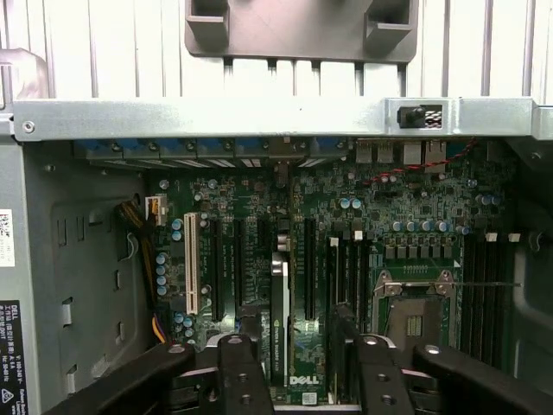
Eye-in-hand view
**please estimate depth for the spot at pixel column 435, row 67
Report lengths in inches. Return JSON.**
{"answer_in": 12.3}

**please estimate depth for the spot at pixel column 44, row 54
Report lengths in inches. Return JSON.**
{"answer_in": 11.4}

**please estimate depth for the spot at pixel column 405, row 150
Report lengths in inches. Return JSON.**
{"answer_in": 10.6}

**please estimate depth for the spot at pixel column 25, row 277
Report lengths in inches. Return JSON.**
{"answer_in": 6.0}

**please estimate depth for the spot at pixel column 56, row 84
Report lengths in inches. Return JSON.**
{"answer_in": 11.6}

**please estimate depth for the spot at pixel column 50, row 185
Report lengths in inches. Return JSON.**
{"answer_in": 6.5}

